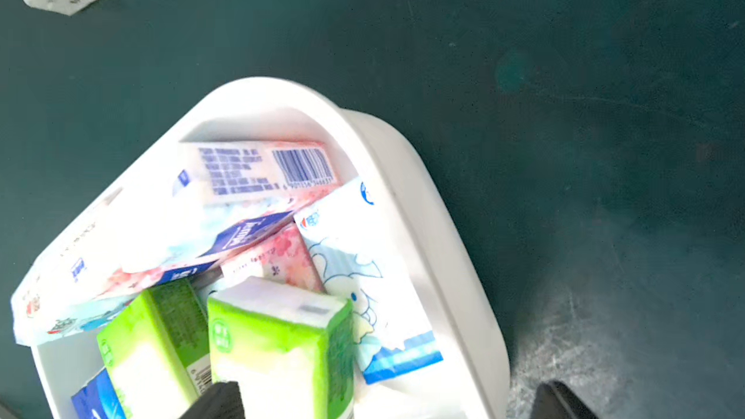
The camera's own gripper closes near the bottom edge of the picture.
Prompt: With 3.7 inches more along my pointing direction, would I still be short of the green packet at (281, 336)? Return a boolean.
Response: false

Prompt: Please say whether the green packet at (281, 336) lies to the right of the robot's hand. Return a boolean.
Response: false

